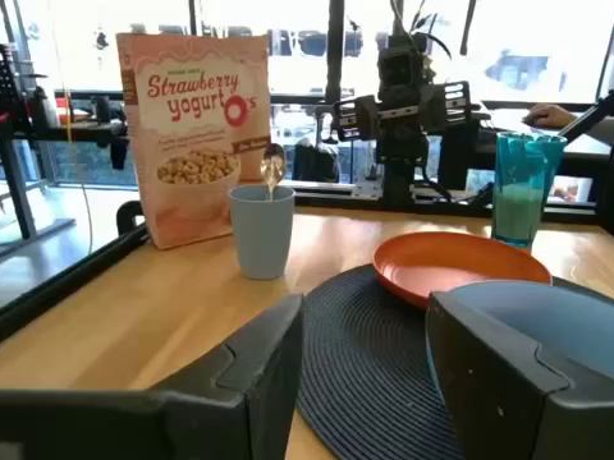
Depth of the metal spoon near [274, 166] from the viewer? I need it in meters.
About 0.510 m.

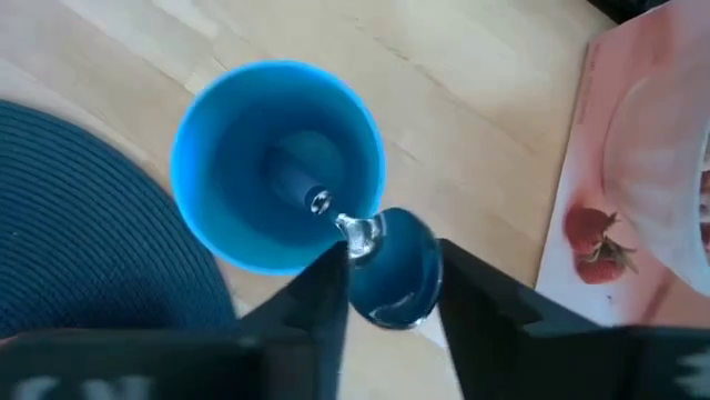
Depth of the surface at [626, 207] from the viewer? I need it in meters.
About 0.183 m.

